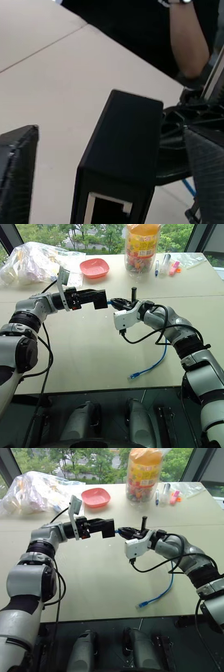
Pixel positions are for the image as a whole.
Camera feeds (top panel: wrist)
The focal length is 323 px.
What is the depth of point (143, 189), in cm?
8.6
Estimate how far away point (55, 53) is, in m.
0.489
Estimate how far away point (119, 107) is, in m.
0.115
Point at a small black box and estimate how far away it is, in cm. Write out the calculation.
Location: (118, 192)
Edges: (74, 190), (148, 208)
Size in pixels = sqrt((148 - 74)^2 + (208 - 190)^2) = 76 px
Physical size: about 2.1 cm
Depth = focal length * physical size / size in pixels = 323 * 2.1 / 76 = 8.9 cm
